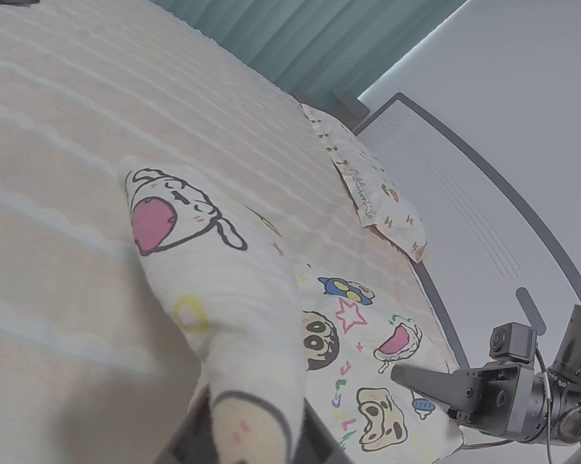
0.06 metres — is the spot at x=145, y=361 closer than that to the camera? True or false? false
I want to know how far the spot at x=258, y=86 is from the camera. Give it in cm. around 85.6 centimetres
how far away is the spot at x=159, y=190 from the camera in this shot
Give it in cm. around 9.3 centimetres
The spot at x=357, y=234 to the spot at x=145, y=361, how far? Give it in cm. around 53.1 centimetres
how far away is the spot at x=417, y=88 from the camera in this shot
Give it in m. around 1.271 metres
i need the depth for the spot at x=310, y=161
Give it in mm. around 685 millimetres
